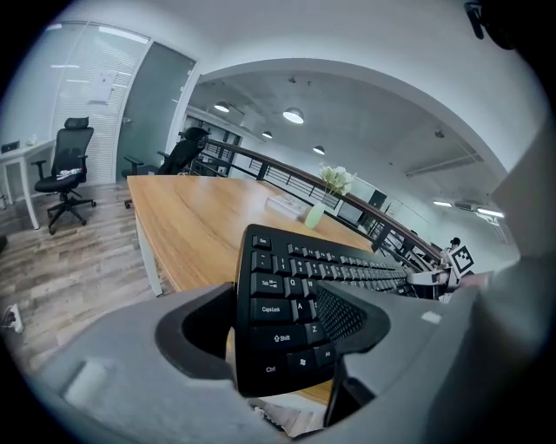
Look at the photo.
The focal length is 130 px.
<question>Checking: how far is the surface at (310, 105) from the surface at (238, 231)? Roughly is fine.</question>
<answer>Roughly 513 centimetres</answer>
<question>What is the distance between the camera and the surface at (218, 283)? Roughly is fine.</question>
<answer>Roughly 20 centimetres</answer>
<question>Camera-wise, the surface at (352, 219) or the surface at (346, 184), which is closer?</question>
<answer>The surface at (346, 184)</answer>
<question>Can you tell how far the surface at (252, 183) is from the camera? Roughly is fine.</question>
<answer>Roughly 93 centimetres</answer>
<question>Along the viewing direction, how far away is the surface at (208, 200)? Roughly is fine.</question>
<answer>Roughly 43 centimetres</answer>
